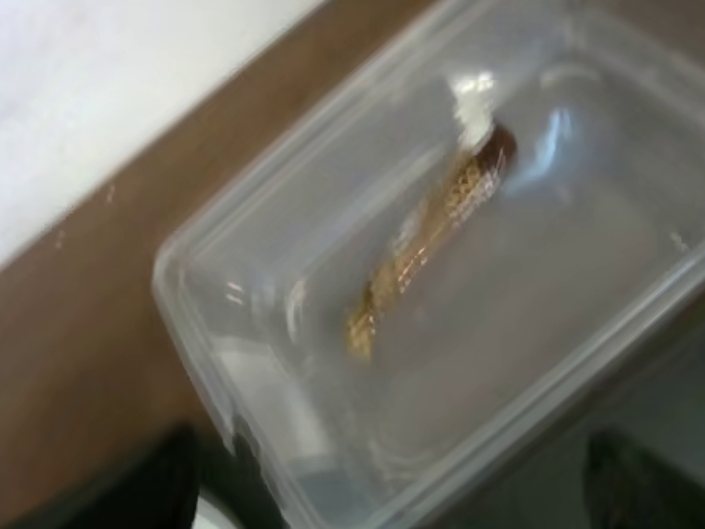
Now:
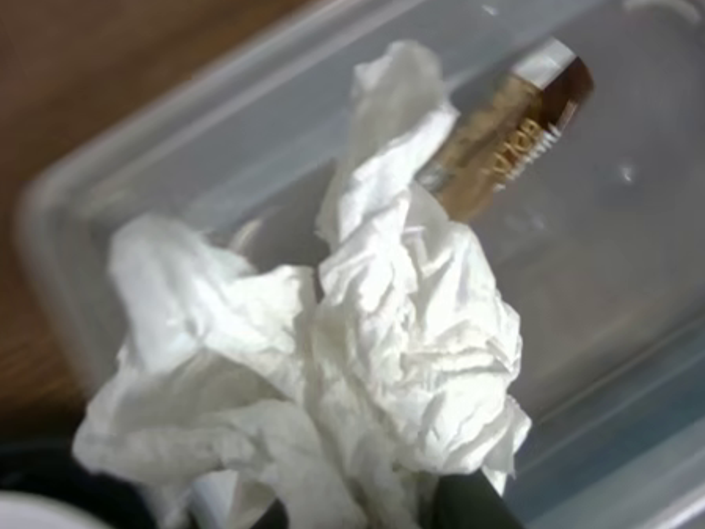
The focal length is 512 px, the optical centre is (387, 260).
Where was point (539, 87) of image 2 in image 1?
[475, 153]
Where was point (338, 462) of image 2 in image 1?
moved
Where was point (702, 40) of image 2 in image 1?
[606, 87]
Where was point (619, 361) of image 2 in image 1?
[590, 338]
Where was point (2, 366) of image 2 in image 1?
[150, 412]
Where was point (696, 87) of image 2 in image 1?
[609, 120]
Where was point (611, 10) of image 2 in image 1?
[531, 87]
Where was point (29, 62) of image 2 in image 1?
[166, 216]
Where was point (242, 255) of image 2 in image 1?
[298, 307]
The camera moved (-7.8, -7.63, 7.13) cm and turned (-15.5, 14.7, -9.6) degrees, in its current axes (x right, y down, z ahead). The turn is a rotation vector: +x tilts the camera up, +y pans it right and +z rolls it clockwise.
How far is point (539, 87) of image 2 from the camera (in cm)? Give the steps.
Same point in image 1: (475, 153)
Lens distortion: small
With the camera's turn undone = (475, 153) rotated by (15.5, -14.7, 9.6) degrees = (375, 6)
Parallax in x = 375 − 539 = -164 px
Pixels from centre = 375 − 387 = -12 px
Depth = (focal length × move right − pixels from centre × move ahead) ÷ parallax = (512 × (-7.8) − (-12) × 7.13) ÷ (-164) = (-3993.6 − (-85.56)) ÷ (-164) = -3908.04 ÷ (-164) = 23.8 cm
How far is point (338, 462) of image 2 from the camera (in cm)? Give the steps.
Same point in image 1: it moved, so can't triangulate
Depth by eye ≈ 7.8 cm
